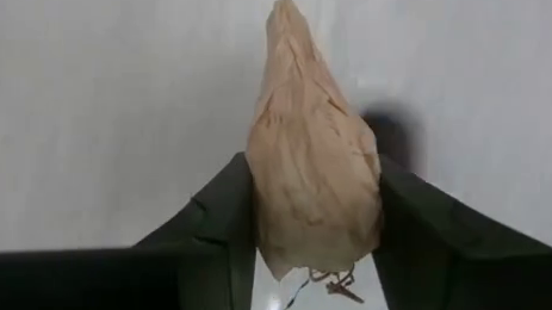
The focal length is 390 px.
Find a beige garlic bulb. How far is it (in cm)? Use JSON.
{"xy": [308, 144], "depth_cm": 8.6}
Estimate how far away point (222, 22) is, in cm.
15.0
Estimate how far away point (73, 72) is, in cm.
14.4
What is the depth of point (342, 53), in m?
0.156
